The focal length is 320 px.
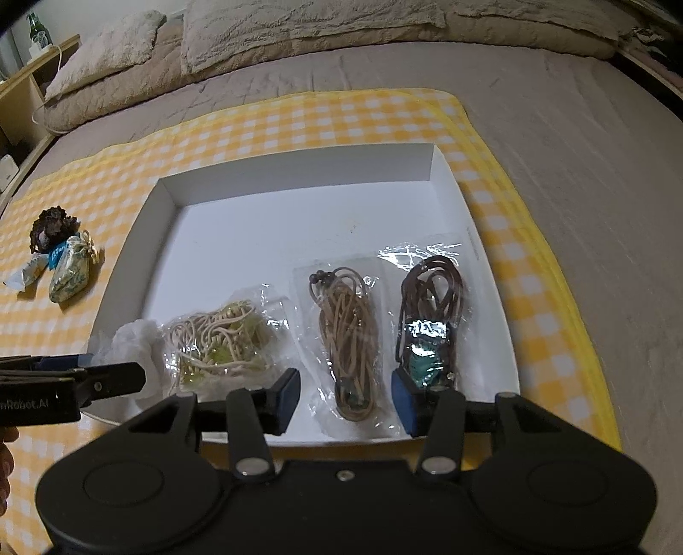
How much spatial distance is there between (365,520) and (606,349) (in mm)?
281

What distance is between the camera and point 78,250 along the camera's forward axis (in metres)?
0.28

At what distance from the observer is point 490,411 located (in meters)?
0.08

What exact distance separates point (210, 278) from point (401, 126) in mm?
319

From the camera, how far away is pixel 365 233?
0.29m

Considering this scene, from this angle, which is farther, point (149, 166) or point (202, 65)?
point (202, 65)

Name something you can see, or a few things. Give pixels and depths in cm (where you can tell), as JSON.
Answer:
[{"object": "small white wrapper", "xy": [25, 275]}, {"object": "teal tag", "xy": [428, 361], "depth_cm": 21.0}]

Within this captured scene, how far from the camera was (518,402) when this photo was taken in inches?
2.99

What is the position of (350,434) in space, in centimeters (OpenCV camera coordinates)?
(0.0, 9.1, 19.6)

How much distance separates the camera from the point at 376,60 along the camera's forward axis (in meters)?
0.55

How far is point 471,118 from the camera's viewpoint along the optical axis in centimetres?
40.2

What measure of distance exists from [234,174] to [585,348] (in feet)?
1.26

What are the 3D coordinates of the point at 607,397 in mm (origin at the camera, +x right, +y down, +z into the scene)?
(213, 83, 189)

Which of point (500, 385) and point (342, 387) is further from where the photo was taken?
point (342, 387)

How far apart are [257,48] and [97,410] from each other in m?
0.81

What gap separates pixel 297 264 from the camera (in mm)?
277

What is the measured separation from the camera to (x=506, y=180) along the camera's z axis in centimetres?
32.6

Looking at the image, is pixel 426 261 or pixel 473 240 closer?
pixel 473 240
